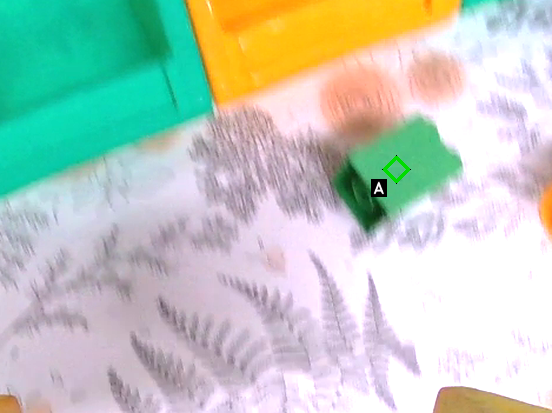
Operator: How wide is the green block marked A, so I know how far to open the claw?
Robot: 3.1 centimeters.
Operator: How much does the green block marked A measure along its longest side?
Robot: 4.8 centimeters.
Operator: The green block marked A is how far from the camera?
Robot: 18.8 centimeters.
